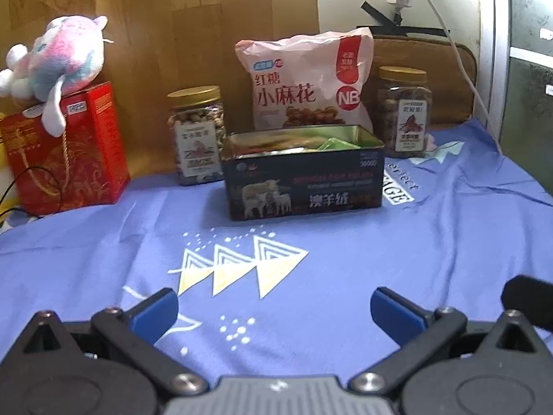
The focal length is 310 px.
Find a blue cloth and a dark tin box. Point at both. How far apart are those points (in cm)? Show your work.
Blue cloth: at (478, 224), depth ≈ 33.6 cm
Dark tin box: at (315, 169), depth ≈ 36.1 cm
Difference in the image plane ≈ 22.3 cm
Depth difference = 36.1 - 33.6 = 2.5 cm
Straight-line distance = sqrt(difference in the image plane^2 + depth difference^2) = sqrt(22.3^2 + 2.5^2) = 22.4 cm
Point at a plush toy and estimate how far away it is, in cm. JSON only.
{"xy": [65, 59], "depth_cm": 31.8}
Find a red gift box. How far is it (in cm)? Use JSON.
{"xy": [86, 159], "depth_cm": 41.5}
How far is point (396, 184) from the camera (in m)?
0.45
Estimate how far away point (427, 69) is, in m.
0.53
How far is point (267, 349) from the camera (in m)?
0.23
